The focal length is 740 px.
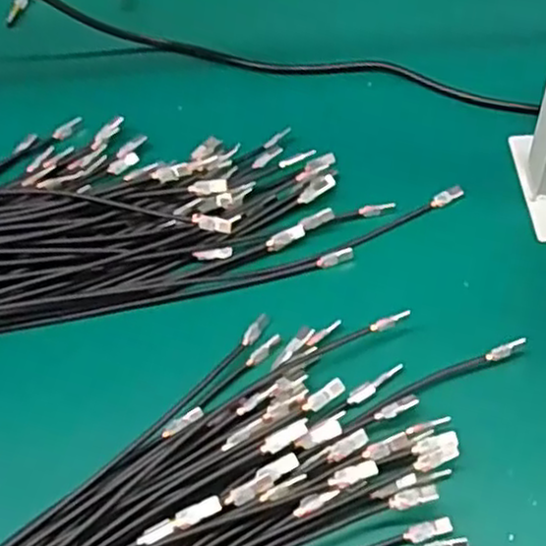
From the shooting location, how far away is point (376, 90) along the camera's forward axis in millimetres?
574

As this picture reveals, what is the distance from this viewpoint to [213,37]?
645 mm

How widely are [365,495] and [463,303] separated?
0.139 m

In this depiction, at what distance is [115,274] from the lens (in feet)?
1.548

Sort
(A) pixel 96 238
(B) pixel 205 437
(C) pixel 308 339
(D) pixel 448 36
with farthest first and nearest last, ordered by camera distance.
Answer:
(D) pixel 448 36, (A) pixel 96 238, (C) pixel 308 339, (B) pixel 205 437

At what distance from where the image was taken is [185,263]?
1.562 ft

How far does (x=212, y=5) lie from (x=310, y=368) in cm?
39.7

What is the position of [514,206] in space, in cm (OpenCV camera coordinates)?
(16.3, -4.5, 48.1)

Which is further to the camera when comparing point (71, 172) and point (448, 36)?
point (448, 36)

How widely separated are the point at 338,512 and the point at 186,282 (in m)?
0.181

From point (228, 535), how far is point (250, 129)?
301 millimetres

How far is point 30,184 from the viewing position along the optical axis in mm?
524

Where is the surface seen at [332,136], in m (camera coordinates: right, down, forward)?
(0.044, -0.100, 0.537)

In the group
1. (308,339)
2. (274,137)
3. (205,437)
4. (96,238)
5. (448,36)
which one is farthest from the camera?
(448,36)

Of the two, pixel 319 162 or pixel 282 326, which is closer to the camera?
pixel 282 326

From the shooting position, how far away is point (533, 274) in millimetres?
445

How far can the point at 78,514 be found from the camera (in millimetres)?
363

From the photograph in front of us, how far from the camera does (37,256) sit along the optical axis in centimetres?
47.5

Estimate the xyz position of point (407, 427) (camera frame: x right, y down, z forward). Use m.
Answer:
(0.071, 0.081, 0.378)

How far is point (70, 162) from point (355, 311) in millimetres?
238

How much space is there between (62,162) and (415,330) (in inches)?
10.97

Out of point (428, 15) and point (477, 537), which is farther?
point (428, 15)

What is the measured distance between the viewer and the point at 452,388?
1.293 ft
